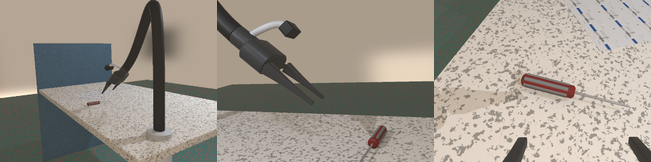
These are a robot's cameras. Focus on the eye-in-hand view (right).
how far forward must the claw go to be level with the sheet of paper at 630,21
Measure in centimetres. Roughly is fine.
31 centimetres.

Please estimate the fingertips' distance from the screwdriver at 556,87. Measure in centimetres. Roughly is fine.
12 centimetres in a straight line.

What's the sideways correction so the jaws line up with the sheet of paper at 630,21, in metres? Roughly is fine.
0.14 metres to the right to line up with the sheet of paper at 630,21.

